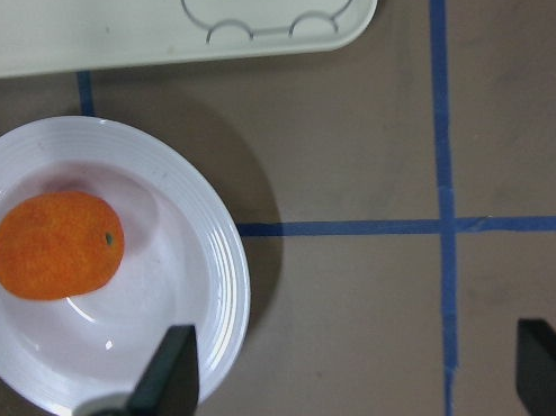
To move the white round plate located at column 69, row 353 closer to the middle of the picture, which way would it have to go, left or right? right
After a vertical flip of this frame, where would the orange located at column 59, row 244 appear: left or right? left
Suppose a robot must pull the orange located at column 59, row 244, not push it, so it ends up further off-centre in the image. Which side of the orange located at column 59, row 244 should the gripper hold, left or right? left
